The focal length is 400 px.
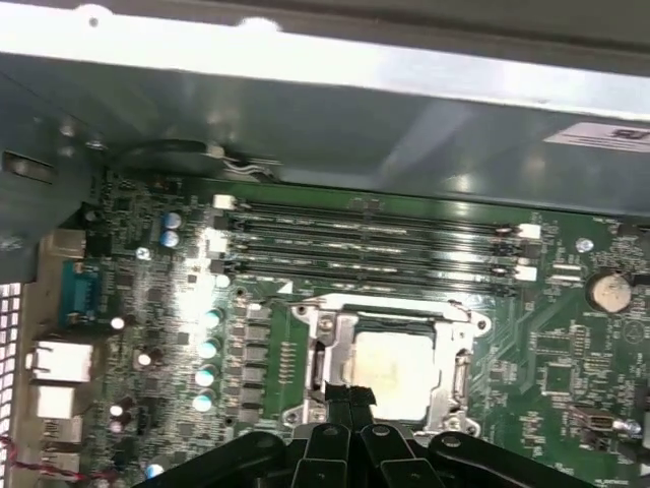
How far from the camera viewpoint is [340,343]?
20.2 cm

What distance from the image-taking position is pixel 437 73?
0.192ft

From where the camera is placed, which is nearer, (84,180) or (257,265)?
(84,180)

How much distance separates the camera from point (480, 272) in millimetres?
209

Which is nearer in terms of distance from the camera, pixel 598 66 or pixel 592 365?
pixel 598 66

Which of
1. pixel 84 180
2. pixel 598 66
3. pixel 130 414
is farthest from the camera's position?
pixel 130 414

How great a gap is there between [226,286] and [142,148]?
8.1 cm

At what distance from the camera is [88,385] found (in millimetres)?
188

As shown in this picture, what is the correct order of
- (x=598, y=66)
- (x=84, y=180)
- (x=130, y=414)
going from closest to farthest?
(x=598, y=66) < (x=84, y=180) < (x=130, y=414)

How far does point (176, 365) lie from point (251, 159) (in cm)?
11.2

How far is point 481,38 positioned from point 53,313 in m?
0.206

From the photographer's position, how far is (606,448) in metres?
0.213

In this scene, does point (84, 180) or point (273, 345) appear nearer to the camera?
point (84, 180)

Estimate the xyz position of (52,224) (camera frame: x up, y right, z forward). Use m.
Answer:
(0.010, -0.101, 0.149)

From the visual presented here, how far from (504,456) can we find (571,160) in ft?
0.294

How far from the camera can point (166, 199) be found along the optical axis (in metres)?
0.205

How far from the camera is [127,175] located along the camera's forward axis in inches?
8.06

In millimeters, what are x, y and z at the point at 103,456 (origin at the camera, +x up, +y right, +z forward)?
(-105, -112, 202)

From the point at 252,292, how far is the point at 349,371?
6.4cm

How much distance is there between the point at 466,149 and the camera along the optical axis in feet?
0.410

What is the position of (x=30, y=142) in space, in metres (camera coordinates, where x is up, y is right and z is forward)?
(0.033, -0.090, 0.123)

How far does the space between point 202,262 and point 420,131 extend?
0.442ft

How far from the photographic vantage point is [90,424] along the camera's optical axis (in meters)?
0.199
